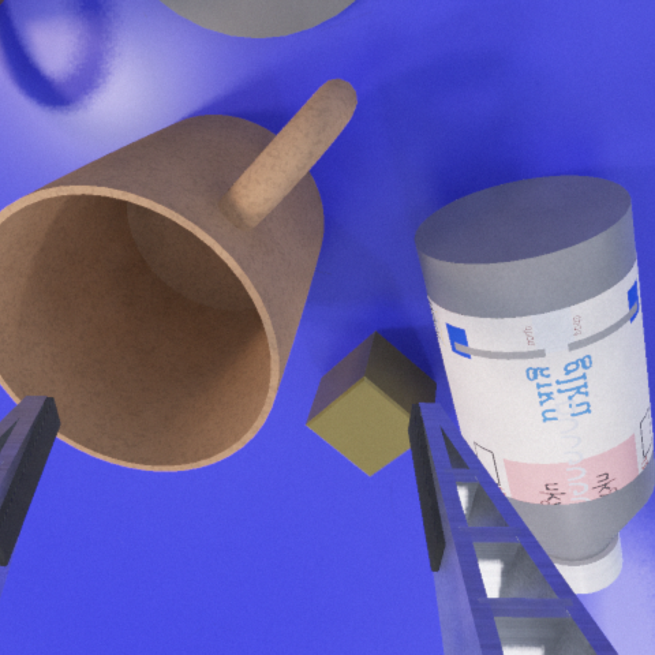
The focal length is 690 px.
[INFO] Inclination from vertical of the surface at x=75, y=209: 4 deg
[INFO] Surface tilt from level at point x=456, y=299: 40 deg
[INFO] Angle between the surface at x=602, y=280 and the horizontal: 39 deg
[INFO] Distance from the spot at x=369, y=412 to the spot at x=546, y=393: 6.3 cm
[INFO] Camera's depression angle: 57 deg
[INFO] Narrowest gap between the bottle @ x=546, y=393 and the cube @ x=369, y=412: 0.9 cm
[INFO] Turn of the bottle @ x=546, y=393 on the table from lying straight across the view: 74 deg
